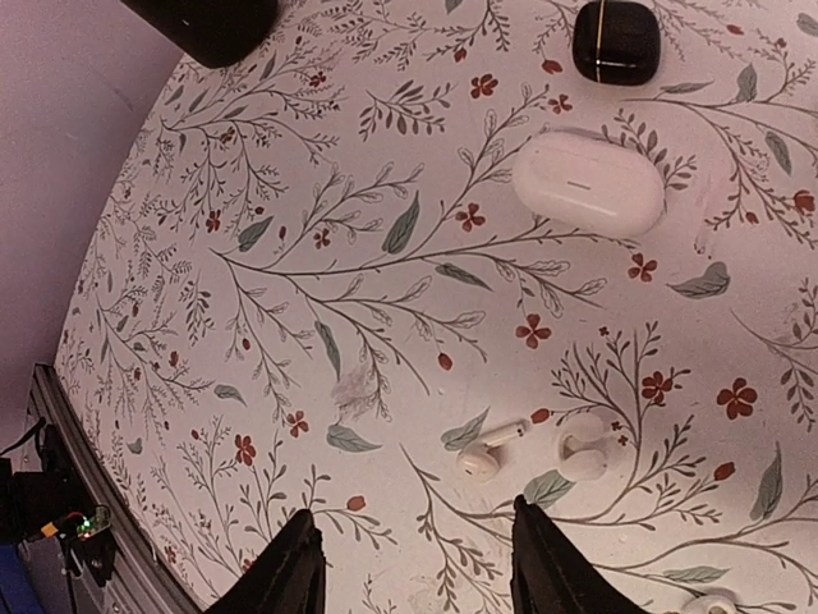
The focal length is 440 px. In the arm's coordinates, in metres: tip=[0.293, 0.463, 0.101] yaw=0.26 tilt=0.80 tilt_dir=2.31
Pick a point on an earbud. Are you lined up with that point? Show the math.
Earbud: at (476, 459)
Going straight down, the gripper lands at: (509, 473)
Offset right in the image ≈ -0.009 m
Offset up in the image ≈ 0.008 m
Image right, in the arm's axes = (cos(yaw), sin(yaw)) = (cos(0.26), sin(0.26)) = (0.966, 0.257)
Image up, in the arm's axes = (-sin(yaw), cos(yaw)) = (-0.257, 0.966)
Move = offset right * image right + offset up * image up = -0.009 * (0.966, 0.257) + 0.008 * (-0.257, 0.966) = (-0.011, 0.005) m
Target = tip + move = (0.293, 0.463) + (-0.011, 0.005) = (0.282, 0.468) m
Length of the move = sqrt((-0.011)^2 + 0.005^2) = 0.012 m
Lined up (within 0.02 m)? 0.012 < 0.02, so yes
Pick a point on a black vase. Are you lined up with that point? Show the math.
Black vase: at (217, 32)
Going straight down, the gripper lands at: (509, 473)
Offset right in the image ≈ -0.199 m
Offset up in the image ≈ 0.330 m
Image right, in the arm's axes = (cos(yaw), sin(yaw)) = (cos(0.26), sin(0.26)) = (0.966, 0.257)
Image up, in the arm's axes = (-sin(yaw), cos(yaw)) = (-0.257, 0.966)
Move = offset right * image right + offset up * image up = -0.199 * (0.966, 0.257) + 0.330 * (-0.257, 0.966) = (-0.277, 0.268) m
Target = tip + move = (0.293, 0.463) + (-0.277, 0.268) = (0.016, 0.731) m
Length of the move = sqrt((-0.277)^2 + 0.268^2) = 0.385 m
Lined up (within 0.02 m)? 0.385 >= 0.02, so no
